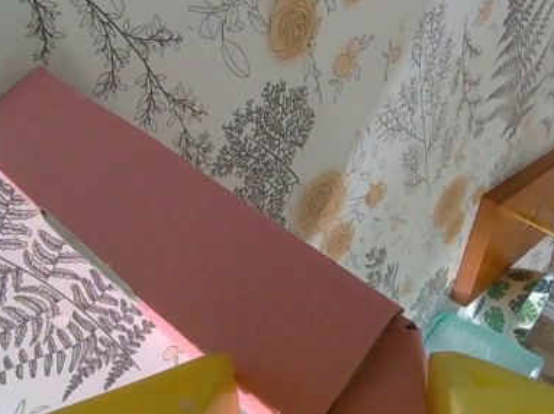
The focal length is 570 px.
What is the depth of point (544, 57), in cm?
46.4
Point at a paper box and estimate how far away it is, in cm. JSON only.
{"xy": [328, 355], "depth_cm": 9.4}
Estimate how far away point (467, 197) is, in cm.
46.9
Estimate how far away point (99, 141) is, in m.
0.135
